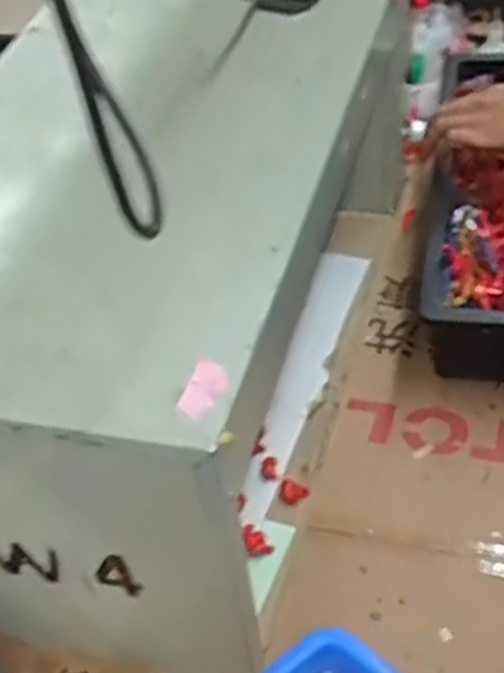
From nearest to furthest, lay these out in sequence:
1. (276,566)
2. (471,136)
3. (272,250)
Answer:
(272,250) < (276,566) < (471,136)

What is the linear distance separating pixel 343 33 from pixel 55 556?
451 millimetres

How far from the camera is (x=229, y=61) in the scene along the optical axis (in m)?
0.729

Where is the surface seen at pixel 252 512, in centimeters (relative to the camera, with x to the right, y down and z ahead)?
(0.0, 14.2, 71.4)

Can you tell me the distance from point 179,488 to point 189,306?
11.3cm

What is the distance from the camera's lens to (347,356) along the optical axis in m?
0.861

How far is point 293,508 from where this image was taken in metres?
0.726

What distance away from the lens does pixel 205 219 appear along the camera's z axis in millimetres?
577

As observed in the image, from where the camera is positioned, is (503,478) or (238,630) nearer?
(238,630)

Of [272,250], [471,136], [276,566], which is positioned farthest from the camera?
[471,136]

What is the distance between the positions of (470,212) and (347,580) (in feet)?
1.257

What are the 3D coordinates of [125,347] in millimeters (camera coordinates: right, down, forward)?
(-70, 7, 501)

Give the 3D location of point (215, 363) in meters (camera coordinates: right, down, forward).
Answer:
(-0.020, 0.016, 0.488)

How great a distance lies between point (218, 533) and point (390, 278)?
50.9cm

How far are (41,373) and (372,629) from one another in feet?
1.097

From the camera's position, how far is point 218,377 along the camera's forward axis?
1.570ft

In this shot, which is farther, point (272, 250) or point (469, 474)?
point (469, 474)

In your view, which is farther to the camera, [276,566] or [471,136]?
[471,136]

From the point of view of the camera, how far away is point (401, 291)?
0.933 metres

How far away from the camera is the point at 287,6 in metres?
0.776

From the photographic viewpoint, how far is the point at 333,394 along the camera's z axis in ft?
2.684

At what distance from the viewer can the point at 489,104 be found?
33.55 inches

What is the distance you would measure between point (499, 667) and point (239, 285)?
1.106 ft
